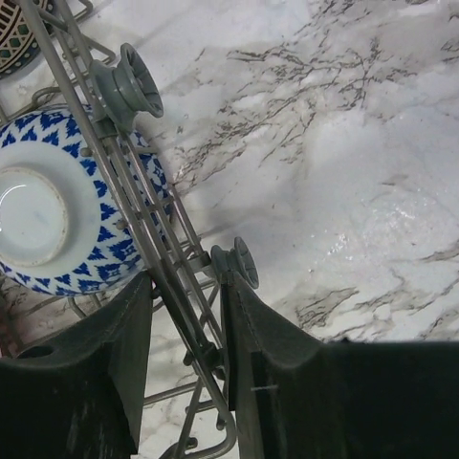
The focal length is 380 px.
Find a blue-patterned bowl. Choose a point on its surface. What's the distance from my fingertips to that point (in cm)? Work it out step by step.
Where the fingertips would meet: at (192, 281), depth ≈ 14.9 cm
Blue-patterned bowl: at (46, 219), depth ≈ 17.4 cm
Ahead = object depth - fingertip depth = 17.4 - 14.9 = 2.5 cm
Right of the fingertips ≈ -6.9 cm
Down from the fingertips ≈ -2.5 cm
Distance = √(ahead² + right² + down²) = √(2.5² + (-6.9)² + (-2.5)²) = 7.8 cm
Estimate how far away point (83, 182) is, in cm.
17.5
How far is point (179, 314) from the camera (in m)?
0.138
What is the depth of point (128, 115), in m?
0.144
